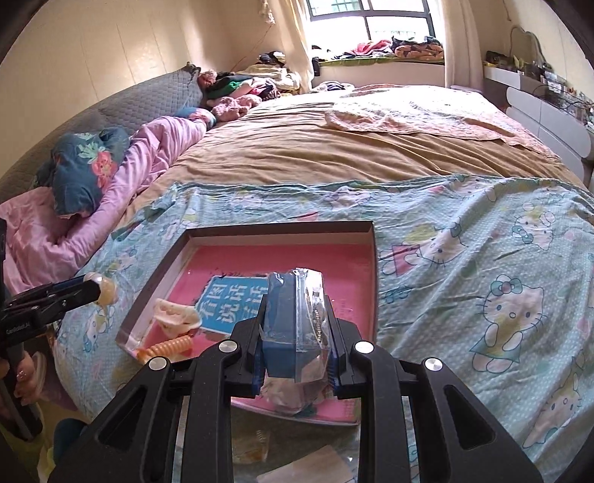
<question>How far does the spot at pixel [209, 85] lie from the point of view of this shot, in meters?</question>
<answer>1.697 m, roughly.</answer>
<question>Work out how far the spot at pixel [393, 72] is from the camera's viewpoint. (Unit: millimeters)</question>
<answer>The spot at pixel [393, 72] sits about 1898 mm away.</answer>
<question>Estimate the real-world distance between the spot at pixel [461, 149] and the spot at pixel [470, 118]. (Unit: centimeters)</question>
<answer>Estimated: 29.5 cm.</answer>
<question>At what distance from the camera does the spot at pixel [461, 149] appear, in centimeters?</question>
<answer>42.4 cm from the camera.</answer>
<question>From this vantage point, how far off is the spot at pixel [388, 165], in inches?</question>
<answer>The depth is 17.4 in.</answer>
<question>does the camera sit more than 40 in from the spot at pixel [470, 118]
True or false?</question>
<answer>false</answer>
